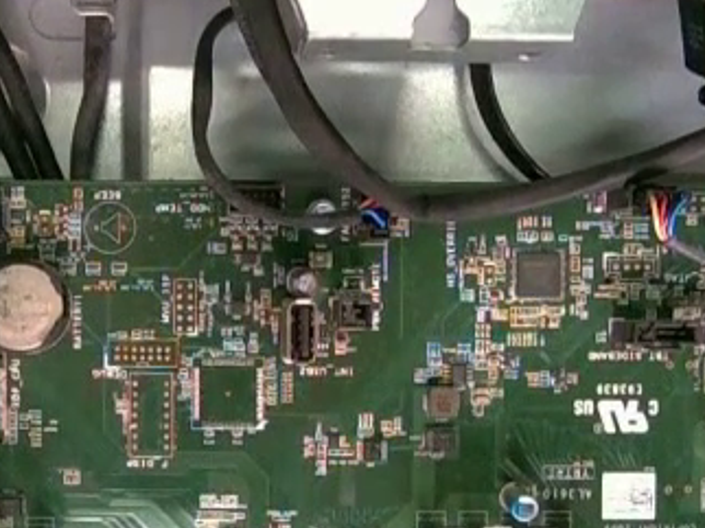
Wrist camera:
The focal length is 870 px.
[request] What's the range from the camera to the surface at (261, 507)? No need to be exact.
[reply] 204 millimeters.
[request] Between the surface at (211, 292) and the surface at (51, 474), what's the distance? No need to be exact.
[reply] 58 millimeters.
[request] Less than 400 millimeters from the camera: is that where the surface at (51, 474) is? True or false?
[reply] True.
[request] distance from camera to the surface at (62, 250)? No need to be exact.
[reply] 200 millimeters.
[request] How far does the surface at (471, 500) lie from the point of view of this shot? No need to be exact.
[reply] 211 millimeters.
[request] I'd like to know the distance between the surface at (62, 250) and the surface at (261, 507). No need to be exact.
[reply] 78 millimeters.
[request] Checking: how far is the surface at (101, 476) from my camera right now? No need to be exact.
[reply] 198 millimeters.
